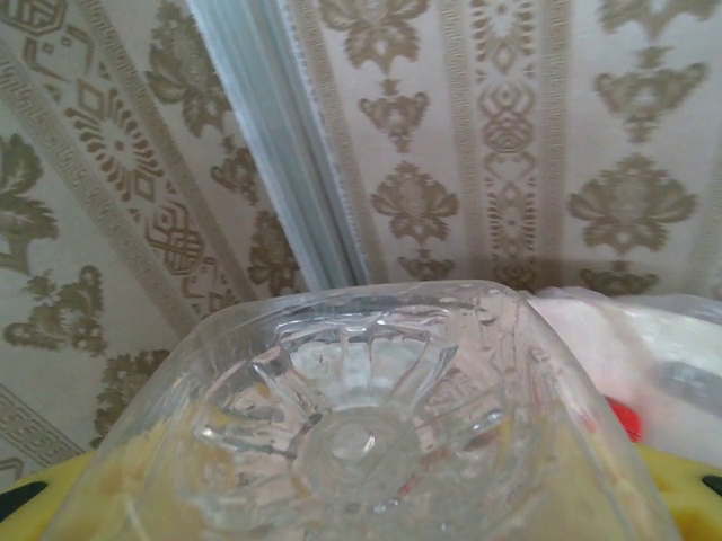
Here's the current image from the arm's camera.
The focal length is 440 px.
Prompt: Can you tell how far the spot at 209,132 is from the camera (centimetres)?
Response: That's 27.0 cm.

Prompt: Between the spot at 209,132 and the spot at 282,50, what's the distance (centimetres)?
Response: I get 7.0 cm.

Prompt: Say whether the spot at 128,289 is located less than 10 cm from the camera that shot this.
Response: No

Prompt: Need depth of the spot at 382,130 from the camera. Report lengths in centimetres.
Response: Depth: 30.0 cm.

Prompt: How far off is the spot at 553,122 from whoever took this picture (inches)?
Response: It's 10.0 in away.

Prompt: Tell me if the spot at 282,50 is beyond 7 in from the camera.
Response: Yes

